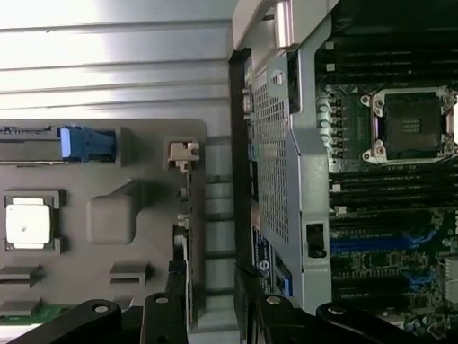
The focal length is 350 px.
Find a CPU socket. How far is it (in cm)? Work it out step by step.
Position in the image: (410, 119)
Edge pixels: (371, 126), (451, 124)
Size in pixels = √((451 − 371)² + (126 − 124)²) = 80 px
Physical size ≈ 8.0 cm
Depth = focal length × physical size ÷ size in pixels = 350 × 8.0 ÷ 80 = 35.0 cm
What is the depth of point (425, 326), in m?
0.36
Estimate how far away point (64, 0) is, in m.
0.36
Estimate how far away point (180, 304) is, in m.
0.10
